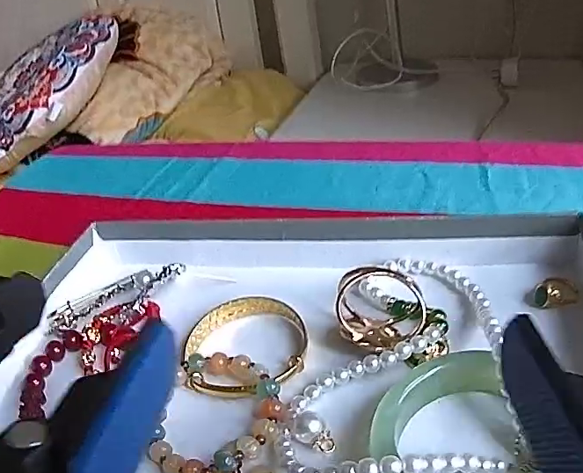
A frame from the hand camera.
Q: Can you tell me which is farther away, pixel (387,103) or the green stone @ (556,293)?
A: Pixel (387,103).
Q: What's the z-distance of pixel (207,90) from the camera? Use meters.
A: Around 1.009 m.
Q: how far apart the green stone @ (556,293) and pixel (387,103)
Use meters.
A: Around 0.650 m.
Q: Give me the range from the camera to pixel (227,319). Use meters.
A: Around 0.276 m.
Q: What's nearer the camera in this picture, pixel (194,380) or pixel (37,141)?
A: Pixel (194,380).
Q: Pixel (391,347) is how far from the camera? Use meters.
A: Around 0.231 m.
